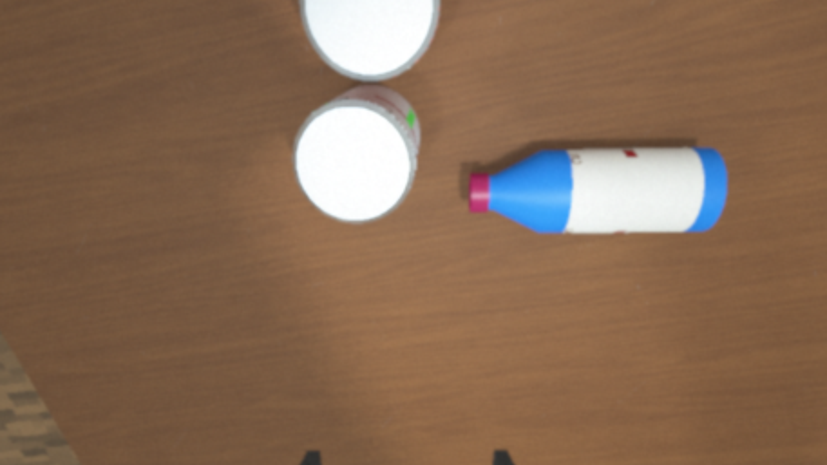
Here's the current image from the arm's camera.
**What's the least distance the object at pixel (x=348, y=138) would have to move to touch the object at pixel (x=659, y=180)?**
Around 4.2 centimetres.

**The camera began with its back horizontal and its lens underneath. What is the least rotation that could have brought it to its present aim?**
Around 20 degrees.

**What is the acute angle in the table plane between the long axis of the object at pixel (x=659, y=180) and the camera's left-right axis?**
Around 1 degree.

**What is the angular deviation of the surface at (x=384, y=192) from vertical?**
Around 90 degrees.

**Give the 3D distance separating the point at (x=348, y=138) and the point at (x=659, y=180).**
Around 21.3 centimetres.

